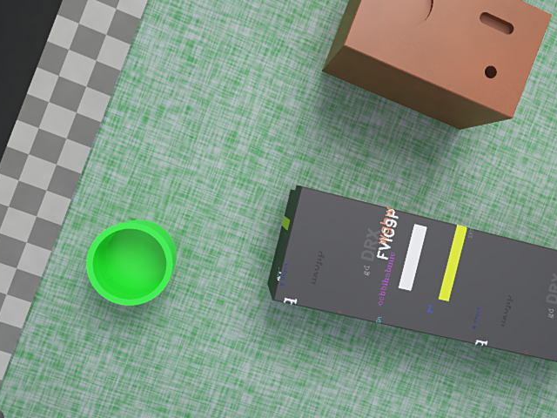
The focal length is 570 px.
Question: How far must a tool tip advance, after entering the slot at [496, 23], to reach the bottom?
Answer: 0.2 inches

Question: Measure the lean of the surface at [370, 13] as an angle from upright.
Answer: 90 degrees

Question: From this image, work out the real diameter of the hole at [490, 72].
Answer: 0.3 inches

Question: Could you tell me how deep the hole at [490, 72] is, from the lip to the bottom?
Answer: 0.4 inches

